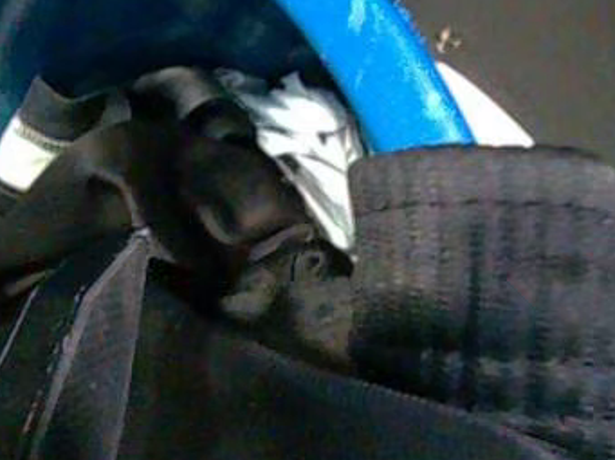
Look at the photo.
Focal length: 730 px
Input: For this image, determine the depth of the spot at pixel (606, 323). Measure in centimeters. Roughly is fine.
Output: Maybe 9cm.
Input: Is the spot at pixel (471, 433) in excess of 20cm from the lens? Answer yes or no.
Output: no
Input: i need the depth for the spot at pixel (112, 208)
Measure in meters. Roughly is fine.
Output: Roughly 0.23m.
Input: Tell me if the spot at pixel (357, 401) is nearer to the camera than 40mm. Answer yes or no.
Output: no
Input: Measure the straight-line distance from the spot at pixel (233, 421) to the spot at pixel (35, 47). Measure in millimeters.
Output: It comes to 203mm.
